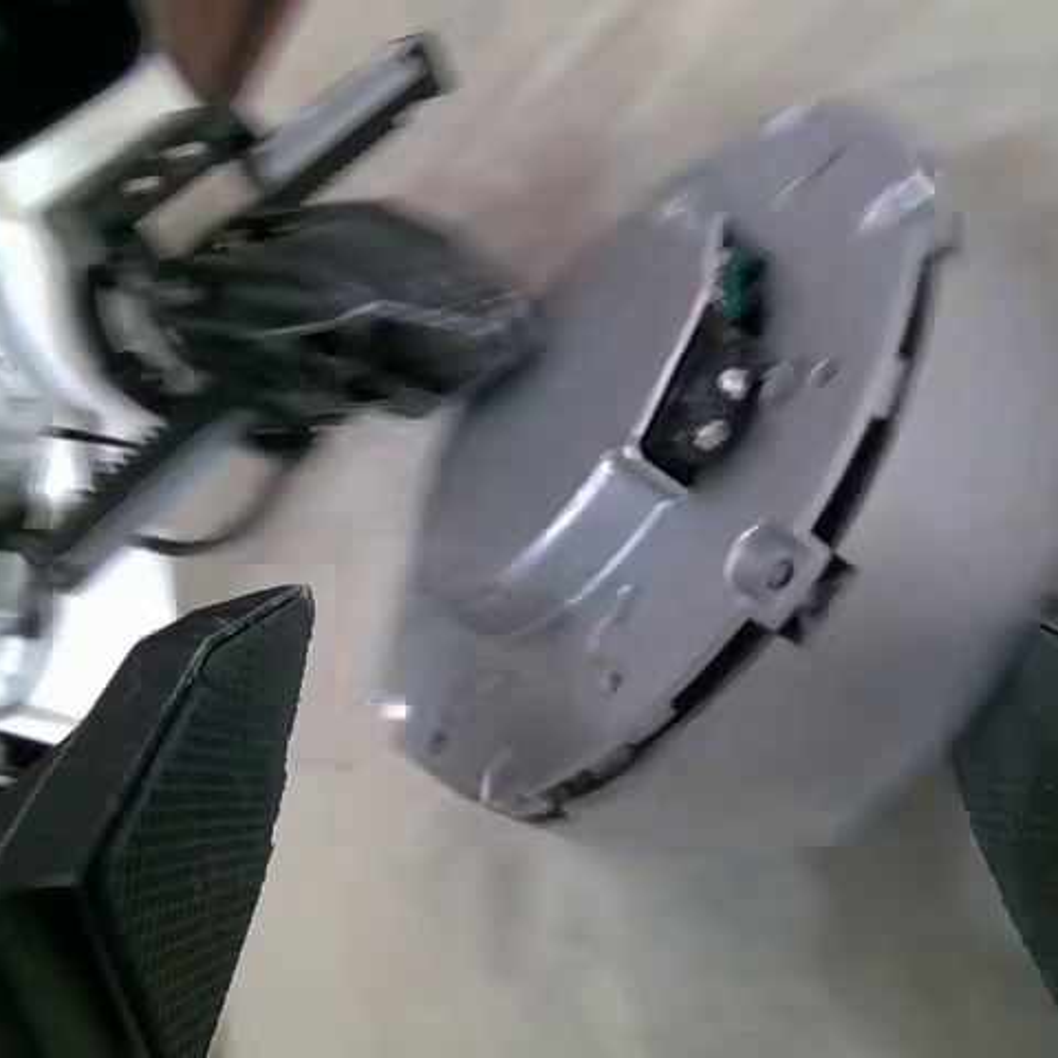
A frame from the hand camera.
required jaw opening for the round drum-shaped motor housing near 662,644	2.6 in
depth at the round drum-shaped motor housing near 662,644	3.3 in
